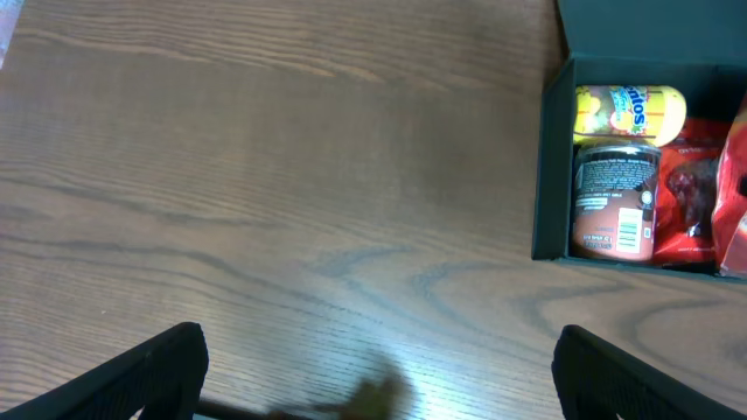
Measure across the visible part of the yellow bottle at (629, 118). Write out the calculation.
Physical size ≈ 4.7 cm
Edge pixels: (629, 137), (631, 86)
Apparent size = √((631 − 629)² + (137 − 86)²) = 51 px
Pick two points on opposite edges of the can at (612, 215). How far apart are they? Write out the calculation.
Physical size ≈ 10.6 cm
Edge pixels: (609, 258), (619, 140)
Apparent size = √((619 − 609)² + (258 − 140)²) = 118 px
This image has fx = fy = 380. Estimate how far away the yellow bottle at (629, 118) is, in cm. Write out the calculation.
Depth = focal length × physical size / apparent size = 380 × 4.7 / 51 = 35.0 cm
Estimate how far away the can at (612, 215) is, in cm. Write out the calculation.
Depth = focal length × physical size / apparent size = 380 × 10.6 / 118 = 34.1 cm
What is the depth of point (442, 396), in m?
0.379
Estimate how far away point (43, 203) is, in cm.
46.4
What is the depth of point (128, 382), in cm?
6.8
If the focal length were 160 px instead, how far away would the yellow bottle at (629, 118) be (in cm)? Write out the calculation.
Depth = focal length × physical size / apparent size = 160 × 4.7 / 51 = 14.7 cm
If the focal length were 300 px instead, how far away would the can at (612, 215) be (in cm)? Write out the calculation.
Depth = focal length × physical size / apparent size = 300 × 10.6 / 118 = 26.9 cm
